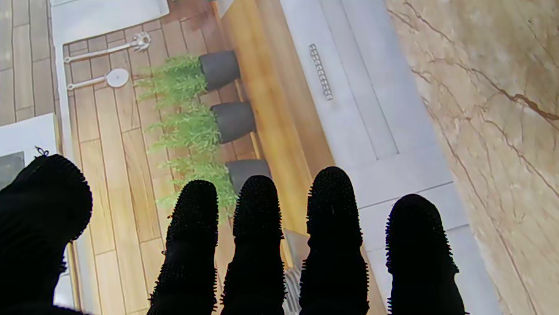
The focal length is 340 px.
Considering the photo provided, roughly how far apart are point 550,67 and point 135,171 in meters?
0.400

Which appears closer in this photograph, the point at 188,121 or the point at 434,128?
the point at 434,128

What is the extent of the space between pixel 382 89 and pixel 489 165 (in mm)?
166

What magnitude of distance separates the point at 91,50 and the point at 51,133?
0.133m

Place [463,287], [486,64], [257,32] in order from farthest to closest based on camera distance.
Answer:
[257,32], [463,287], [486,64]

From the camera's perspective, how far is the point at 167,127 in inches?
16.90

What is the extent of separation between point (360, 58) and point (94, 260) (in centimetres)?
41.0

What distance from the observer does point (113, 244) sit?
1.244 ft

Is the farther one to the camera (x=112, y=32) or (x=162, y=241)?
(x=112, y=32)

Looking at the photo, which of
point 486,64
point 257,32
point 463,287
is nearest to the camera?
point 486,64

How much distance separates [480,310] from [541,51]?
0.926ft

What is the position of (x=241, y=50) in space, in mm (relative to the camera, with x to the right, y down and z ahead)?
(-54, -148, 463)

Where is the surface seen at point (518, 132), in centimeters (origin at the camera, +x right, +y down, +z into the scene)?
(17.1, -1.8, 25.8)

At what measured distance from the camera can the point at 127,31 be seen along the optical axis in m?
0.473

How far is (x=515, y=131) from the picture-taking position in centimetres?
26.1

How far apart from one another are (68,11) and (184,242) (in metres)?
0.527

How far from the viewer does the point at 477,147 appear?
0.318 metres

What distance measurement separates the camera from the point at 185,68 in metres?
0.457

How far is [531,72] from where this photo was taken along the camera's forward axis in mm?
228

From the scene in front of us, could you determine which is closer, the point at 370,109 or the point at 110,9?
the point at 370,109

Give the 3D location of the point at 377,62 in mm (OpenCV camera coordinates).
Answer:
(122, -120, 440)

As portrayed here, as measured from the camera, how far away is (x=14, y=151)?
1.345 ft

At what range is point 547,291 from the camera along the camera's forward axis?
0.905ft
